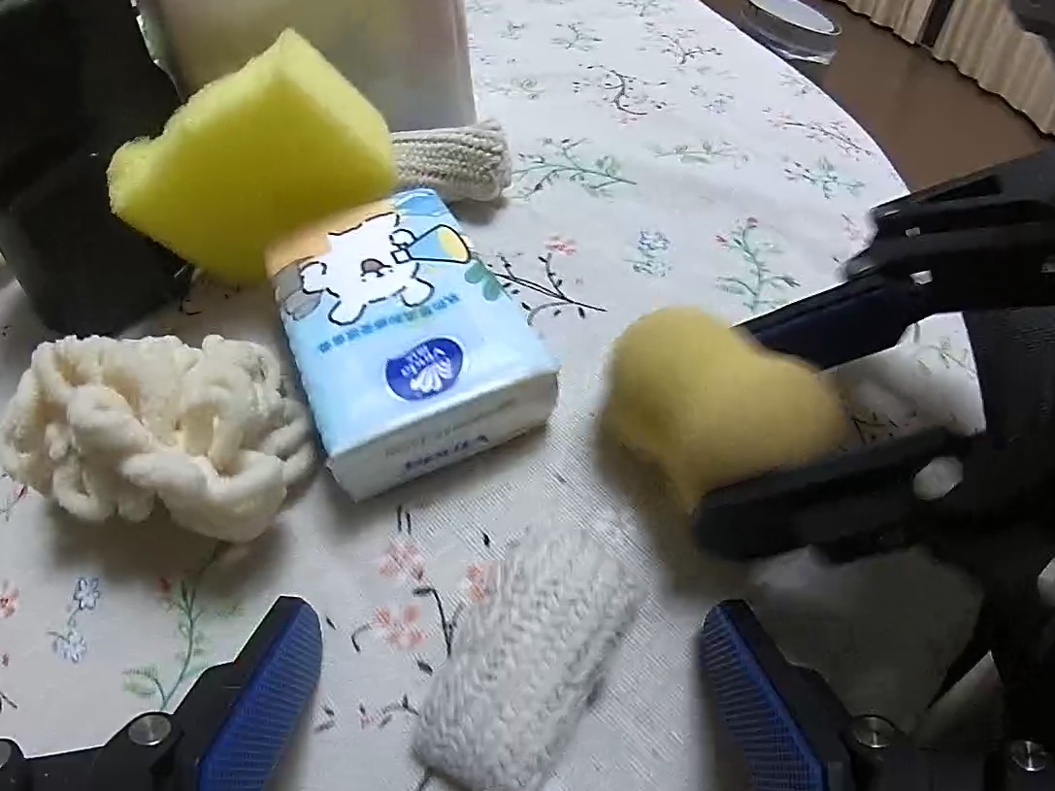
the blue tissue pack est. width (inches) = 2
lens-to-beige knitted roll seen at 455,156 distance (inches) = 7
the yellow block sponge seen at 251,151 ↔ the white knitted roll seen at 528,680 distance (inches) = 5
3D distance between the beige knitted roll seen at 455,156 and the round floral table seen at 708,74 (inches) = 7
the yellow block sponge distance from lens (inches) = 5
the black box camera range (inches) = 5
